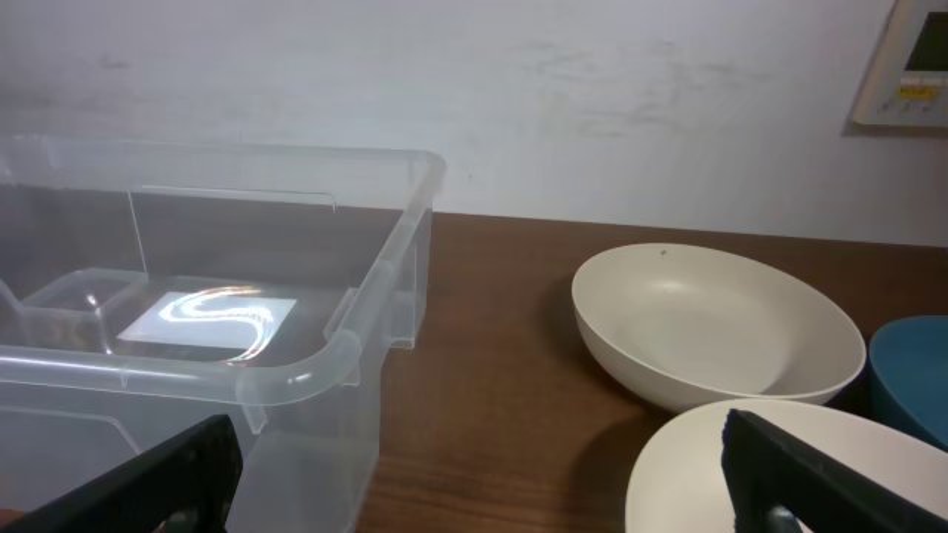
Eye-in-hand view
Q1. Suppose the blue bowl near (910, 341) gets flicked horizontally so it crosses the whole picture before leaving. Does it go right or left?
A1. left

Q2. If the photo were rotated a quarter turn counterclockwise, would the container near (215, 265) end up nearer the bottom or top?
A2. bottom

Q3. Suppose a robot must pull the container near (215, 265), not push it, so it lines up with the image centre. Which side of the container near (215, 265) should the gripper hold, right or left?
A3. right

